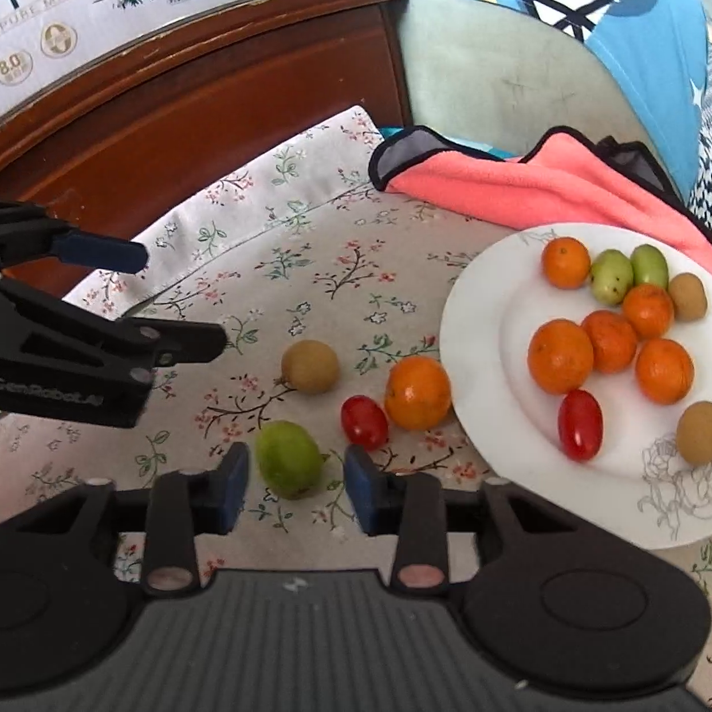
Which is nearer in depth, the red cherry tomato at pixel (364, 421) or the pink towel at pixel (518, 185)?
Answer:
the red cherry tomato
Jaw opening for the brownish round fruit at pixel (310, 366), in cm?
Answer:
2.9 cm
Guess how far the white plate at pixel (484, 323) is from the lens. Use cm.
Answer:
20.3 cm
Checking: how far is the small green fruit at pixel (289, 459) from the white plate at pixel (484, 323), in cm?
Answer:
12.7 cm
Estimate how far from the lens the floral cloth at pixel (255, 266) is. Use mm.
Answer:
302 mm
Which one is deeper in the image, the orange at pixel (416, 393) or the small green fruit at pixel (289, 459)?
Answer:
the orange
